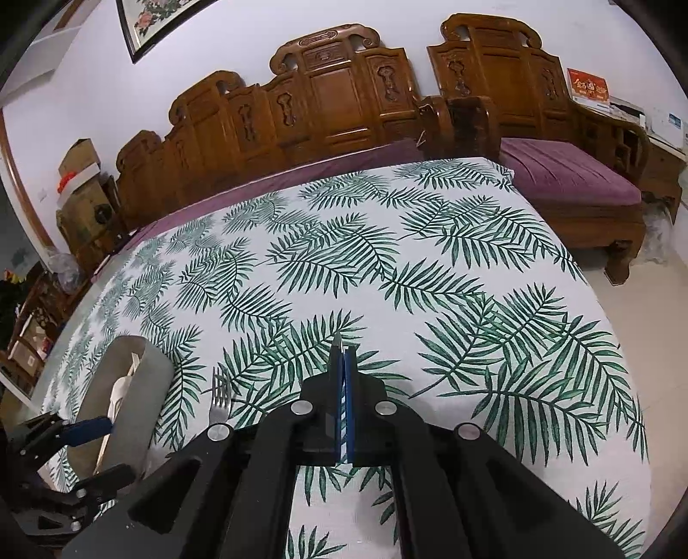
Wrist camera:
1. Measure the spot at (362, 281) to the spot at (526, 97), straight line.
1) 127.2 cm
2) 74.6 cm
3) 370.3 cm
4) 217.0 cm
1)
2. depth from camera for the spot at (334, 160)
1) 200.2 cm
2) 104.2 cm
2)
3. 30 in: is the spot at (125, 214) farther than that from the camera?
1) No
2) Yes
2)
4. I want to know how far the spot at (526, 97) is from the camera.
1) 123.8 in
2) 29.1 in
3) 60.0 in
2)
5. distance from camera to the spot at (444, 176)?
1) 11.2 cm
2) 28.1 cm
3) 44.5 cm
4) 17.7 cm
3)
